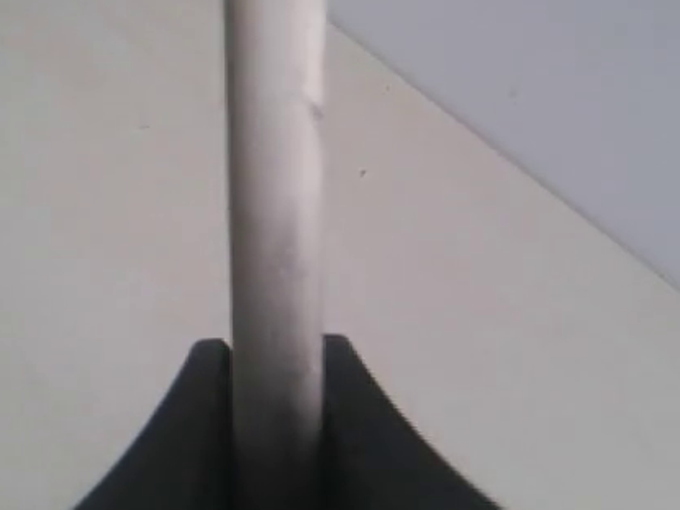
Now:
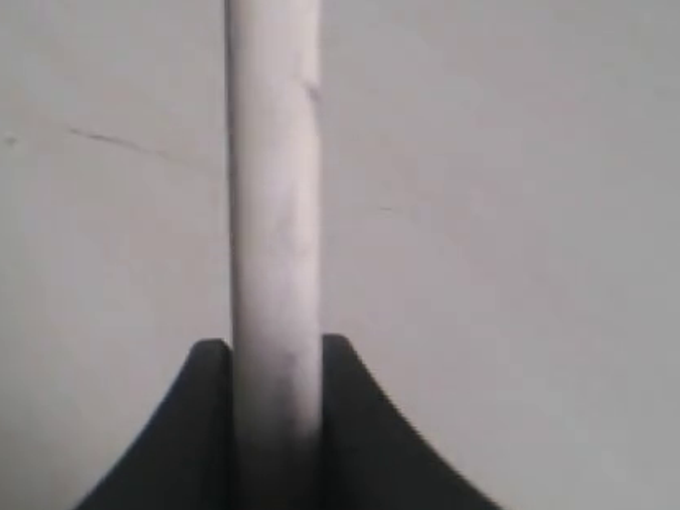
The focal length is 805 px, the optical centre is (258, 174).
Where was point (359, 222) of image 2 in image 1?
out of view
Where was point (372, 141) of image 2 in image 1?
out of view
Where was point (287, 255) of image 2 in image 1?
moved
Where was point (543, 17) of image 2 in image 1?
[65, 108]
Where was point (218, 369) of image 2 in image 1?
on the gripper
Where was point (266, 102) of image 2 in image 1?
moved
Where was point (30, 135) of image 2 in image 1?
out of view
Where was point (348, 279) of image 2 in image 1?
out of view
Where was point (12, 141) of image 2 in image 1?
out of view
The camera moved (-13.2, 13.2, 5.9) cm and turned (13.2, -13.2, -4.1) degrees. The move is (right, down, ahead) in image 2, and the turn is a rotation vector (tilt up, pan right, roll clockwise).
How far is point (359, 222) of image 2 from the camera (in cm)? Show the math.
Same point in image 1: out of view, so can't triangulate
Estimated depth ≈ 29.0 cm
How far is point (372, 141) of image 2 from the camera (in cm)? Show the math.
Same point in image 1: out of view, so can't triangulate
Estimated depth ≈ 31.3 cm
